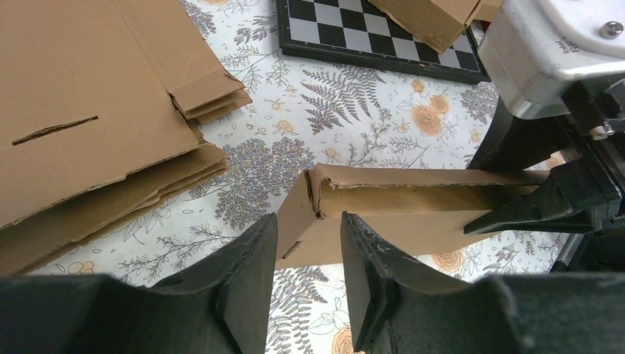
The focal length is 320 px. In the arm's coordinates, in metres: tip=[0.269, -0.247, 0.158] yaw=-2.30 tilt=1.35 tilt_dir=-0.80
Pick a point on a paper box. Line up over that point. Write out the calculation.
Paper box: pixel (437, 20)
Going straight down, the gripper lands at: (260, 273)
Offset right in the picture: about 0.196 m
Offset up in the picture: about 0.323 m
Picture right, in the arm's axes = (cos(yaw), sin(yaw)) = (cos(-2.30), sin(-2.30)) = (-0.666, -0.746)
Picture up, in the arm's axes = (-sin(yaw), cos(yaw)) = (0.746, -0.666)
Move = offset right * picture right + offset up * picture up = 0.196 * (-0.666, -0.746) + 0.323 * (0.746, -0.666) = (0.110, -0.361) m
New position = tip + move = (0.269, -0.247) + (0.110, -0.361) = (0.379, -0.608) m
Distance to move = sqrt(0.110^2 + (-0.361)^2) = 0.377 m
Lined up before the move (within 0.02 m)? 0.377 >= 0.02, so no
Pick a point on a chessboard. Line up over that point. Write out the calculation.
Chessboard: pixel (339, 31)
Going straight down, the gripper lands at: (260, 273)
Offset right in the picture: about 0.071 m
Offset up in the picture: about 0.297 m
Picture right, in the arm's axes = (cos(yaw), sin(yaw)) = (cos(-2.30), sin(-2.30)) = (-0.666, -0.746)
Picture up, in the arm's axes = (-sin(yaw), cos(yaw)) = (0.746, -0.666)
Move = offset right * picture right + offset up * picture up = 0.071 * (-0.666, -0.746) + 0.297 * (0.746, -0.666) = (0.174, -0.251) m
New position = tip + move = (0.269, -0.247) + (0.174, -0.251) = (0.443, -0.498) m
Distance to move = sqrt(0.174^2 + (-0.251)^2) = 0.305 m
Lined up before the move (within 0.02 m)? 0.305 >= 0.02, so no
